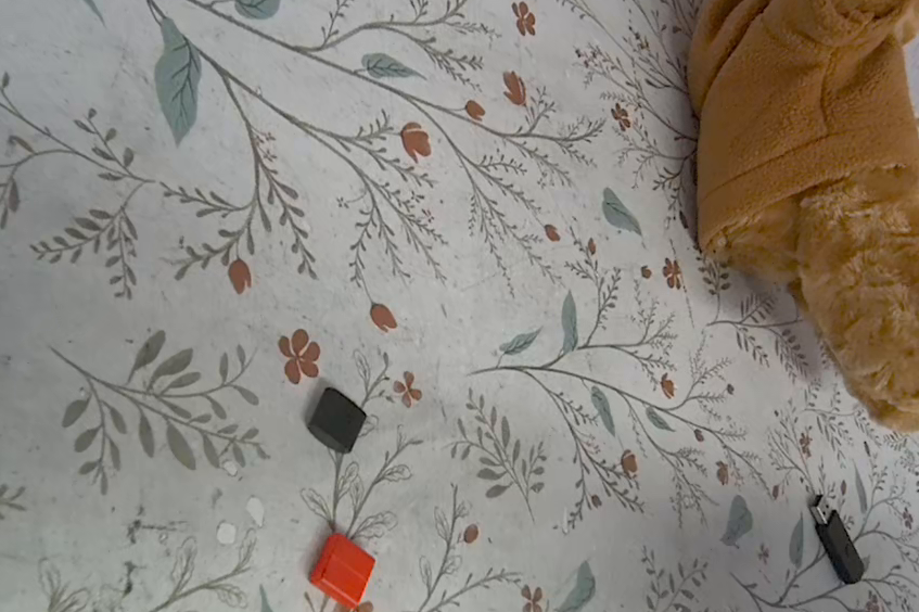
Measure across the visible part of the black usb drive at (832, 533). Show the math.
Real size ~ 5.6 cm
Endpoints: (814, 496), (856, 582)
Size in the image = sqrt((856 - 814)**2 + (582 - 496)**2) = 96 px
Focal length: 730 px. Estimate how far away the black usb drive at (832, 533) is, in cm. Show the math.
Distance from the camera = focal length * real size / size in the image = 730 * 5.6 / 96 = 42.6 cm
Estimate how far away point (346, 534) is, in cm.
24.4
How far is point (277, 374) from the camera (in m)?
0.24
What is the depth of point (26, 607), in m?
0.19
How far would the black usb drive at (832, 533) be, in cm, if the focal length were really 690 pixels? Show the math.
Distance from the camera = focal length * real size / size in the image = 690 * 5.6 / 96 = 40.2 cm
